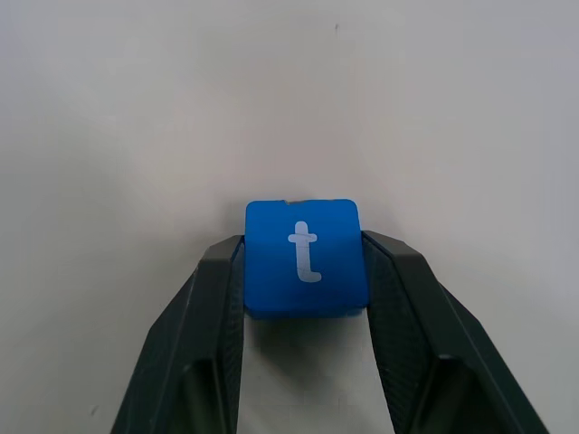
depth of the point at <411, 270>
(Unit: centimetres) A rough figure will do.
Maybe 7 cm.
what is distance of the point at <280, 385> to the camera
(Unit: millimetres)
Its depth is about 94 mm.
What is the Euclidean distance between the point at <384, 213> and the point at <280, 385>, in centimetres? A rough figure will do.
Roughly 6 cm.
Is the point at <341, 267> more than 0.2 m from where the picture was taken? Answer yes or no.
No.
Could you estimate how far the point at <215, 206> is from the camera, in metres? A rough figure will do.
The point at <215, 206> sits about 0.12 m away.
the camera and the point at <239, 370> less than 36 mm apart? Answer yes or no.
No.
